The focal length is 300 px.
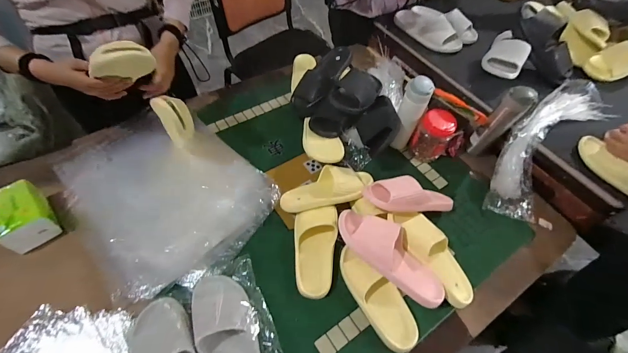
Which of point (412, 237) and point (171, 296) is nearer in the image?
point (171, 296)

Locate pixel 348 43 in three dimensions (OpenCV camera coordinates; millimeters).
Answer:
(142, -545, 1236)

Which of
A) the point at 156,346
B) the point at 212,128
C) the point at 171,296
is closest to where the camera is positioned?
the point at 156,346

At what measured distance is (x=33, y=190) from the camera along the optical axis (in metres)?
0.684

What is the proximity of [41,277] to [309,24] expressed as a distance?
229.9 centimetres

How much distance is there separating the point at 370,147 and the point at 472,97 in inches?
15.29

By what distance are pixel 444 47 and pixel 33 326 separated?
131.0cm

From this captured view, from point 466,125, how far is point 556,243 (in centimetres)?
40.2

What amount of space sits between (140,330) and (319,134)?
60.2 cm

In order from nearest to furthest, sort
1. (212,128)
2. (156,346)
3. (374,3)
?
1. (156,346)
2. (212,128)
3. (374,3)

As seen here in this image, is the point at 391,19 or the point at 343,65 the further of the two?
the point at 391,19

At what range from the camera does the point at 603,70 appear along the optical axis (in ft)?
3.271

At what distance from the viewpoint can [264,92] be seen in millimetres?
1099

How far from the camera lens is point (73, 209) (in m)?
0.719

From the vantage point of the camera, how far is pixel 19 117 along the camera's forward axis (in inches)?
30.15

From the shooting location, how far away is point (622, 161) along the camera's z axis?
2.486ft

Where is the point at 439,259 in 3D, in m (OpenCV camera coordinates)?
(0.295, 0.195, 0.706)

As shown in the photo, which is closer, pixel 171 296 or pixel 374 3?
pixel 171 296

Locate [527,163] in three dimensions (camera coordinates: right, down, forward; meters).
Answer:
(0.590, -0.036, 0.831)

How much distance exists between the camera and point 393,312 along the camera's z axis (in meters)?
0.634

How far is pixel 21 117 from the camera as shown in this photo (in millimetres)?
769

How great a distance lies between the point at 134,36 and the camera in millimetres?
796

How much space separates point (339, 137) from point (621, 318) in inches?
39.94
